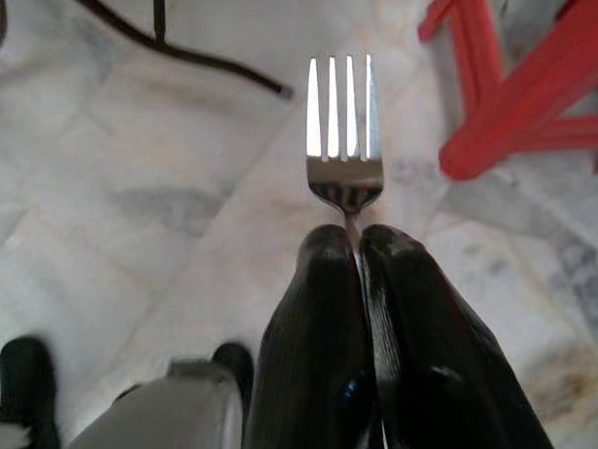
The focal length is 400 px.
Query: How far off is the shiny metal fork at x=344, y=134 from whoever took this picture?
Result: Roughly 12.0 centimetres
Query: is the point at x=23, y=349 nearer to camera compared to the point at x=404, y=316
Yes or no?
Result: No
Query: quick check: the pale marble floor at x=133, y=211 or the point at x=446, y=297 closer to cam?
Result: The point at x=446, y=297
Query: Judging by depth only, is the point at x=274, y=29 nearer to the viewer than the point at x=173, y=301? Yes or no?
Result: No
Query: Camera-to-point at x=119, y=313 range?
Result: Roughly 63.6 centimetres
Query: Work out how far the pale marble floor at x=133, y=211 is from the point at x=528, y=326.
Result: Roughly 70.8 centimetres
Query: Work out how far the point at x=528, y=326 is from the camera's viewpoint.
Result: Roughly 67.5 centimetres
